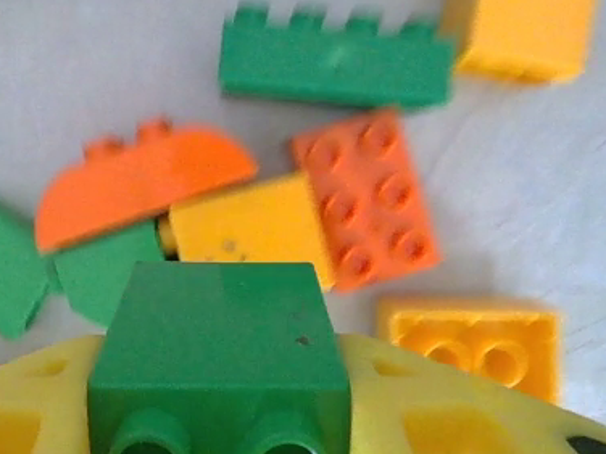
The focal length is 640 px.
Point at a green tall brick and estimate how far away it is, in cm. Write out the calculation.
Pixel: (218, 382)
Edges: (89, 391), (348, 391)
Size in pixels = 348 - 89 = 259 px
Real size ≈ 2.9 cm
Depth = focal length · real size / size in pixels = 640 · 2.9 / 259 = 7.2 cm
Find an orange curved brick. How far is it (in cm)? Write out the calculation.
Pixel: (121, 184)
Edges: (37, 210), (229, 138)
Size in pixels = √((229 - 37)² + (210 - 138)²) = 205 px
Real size ≈ 5.6 cm
Depth = focal length · real size / size in pixels = 640 · 5.6 / 205 = 17.5 cm
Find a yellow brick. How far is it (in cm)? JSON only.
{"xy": [519, 12], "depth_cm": 17.1}
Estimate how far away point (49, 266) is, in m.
0.187
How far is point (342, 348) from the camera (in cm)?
8.6
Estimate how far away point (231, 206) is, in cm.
17.1
